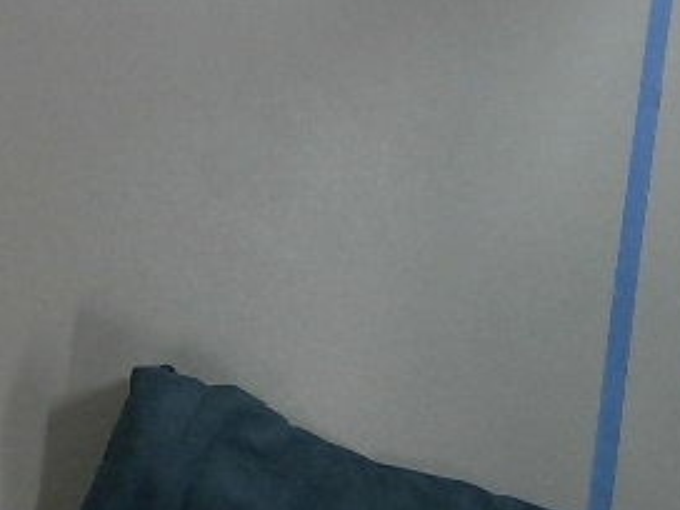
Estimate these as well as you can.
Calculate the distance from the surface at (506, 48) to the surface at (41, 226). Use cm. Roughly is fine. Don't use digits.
eighteen centimetres

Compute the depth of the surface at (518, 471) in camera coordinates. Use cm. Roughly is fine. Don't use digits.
thirty-seven centimetres

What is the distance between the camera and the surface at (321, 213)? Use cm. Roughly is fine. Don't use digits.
thirty-five centimetres

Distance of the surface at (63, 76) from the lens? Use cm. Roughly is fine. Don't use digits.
thirty-one centimetres

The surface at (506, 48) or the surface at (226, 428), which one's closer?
the surface at (226, 428)

